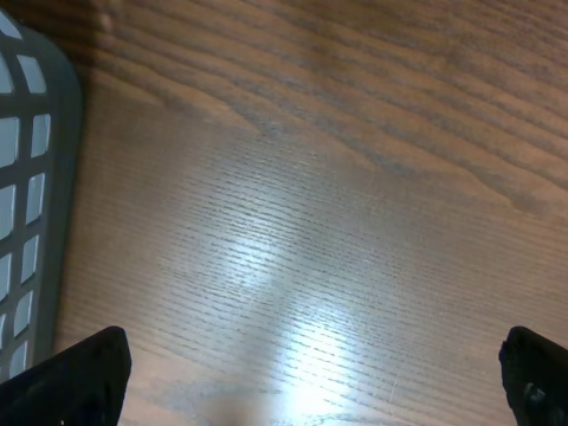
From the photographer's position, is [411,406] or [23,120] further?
[411,406]

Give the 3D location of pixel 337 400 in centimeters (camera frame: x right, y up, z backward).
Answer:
(4.1, -14.3, -28.8)

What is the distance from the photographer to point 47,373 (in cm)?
7.6

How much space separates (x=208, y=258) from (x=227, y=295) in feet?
0.098

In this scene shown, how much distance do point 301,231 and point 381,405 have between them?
5.93 inches

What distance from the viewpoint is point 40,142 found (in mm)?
202

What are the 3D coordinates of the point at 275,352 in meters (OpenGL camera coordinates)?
(-0.006, -0.102, -0.283)

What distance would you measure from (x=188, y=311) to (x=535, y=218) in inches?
9.52

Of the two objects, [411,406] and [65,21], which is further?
[411,406]

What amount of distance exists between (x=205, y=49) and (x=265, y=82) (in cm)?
4.0

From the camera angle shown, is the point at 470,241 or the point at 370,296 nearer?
the point at 470,241

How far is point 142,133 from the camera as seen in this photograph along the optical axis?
24.8 cm

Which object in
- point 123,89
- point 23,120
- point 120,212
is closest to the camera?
point 23,120

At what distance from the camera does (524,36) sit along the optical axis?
20.1 centimetres

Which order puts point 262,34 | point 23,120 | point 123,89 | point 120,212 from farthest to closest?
point 120,212, point 123,89, point 262,34, point 23,120

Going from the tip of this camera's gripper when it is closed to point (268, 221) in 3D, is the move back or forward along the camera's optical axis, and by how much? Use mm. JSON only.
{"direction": "forward", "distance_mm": 159}

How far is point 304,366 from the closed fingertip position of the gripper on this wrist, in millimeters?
204

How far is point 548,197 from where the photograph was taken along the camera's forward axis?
22.4cm

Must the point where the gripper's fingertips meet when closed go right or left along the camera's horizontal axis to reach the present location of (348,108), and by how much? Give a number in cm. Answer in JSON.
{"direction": "right", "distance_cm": 3.2}

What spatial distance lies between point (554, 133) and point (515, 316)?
0.404 feet

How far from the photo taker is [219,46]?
226 mm

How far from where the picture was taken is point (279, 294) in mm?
268

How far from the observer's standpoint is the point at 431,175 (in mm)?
230

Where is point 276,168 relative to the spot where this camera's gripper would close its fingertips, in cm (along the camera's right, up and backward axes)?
(-1.1, 6.2, -14.7)

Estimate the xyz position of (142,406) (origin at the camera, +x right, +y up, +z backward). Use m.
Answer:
(-0.113, -0.155, -0.315)

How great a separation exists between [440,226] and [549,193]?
0.224 feet

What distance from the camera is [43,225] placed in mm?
226
